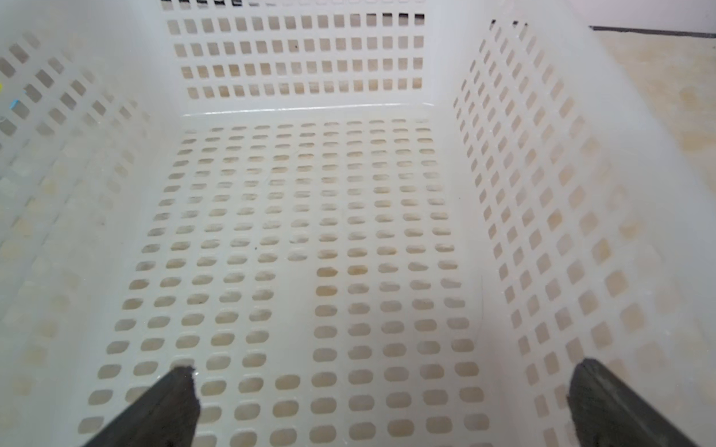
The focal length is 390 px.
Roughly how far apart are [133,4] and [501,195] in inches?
9.71

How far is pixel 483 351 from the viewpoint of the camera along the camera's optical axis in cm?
19.2

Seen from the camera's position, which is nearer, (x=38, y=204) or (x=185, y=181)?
(x=38, y=204)

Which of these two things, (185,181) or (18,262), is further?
(185,181)

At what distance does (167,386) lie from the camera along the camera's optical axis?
0.093 m

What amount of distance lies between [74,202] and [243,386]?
12.3 centimetres

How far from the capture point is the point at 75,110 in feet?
0.691

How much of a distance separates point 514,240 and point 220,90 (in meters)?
0.219

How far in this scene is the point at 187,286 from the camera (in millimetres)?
218

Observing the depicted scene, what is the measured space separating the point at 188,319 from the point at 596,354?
0.183 meters

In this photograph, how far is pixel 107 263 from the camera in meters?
0.219

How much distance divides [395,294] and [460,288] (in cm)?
3.5

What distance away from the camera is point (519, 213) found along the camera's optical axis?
0.187 meters

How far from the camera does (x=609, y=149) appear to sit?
131mm

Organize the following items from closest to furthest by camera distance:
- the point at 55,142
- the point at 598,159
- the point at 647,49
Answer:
the point at 598,159, the point at 55,142, the point at 647,49

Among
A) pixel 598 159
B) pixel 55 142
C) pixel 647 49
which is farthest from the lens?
pixel 647 49

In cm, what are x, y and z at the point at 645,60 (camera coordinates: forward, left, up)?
(31.2, -25.8, 13.7)

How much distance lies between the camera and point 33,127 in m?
0.189

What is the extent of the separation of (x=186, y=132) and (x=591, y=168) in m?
0.253

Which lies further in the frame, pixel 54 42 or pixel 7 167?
pixel 54 42

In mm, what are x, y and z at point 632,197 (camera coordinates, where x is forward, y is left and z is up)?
(121, -91, 8)

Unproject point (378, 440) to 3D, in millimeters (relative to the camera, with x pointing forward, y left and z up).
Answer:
(176, -10, -83)

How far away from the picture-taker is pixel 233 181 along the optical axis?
0.252 meters
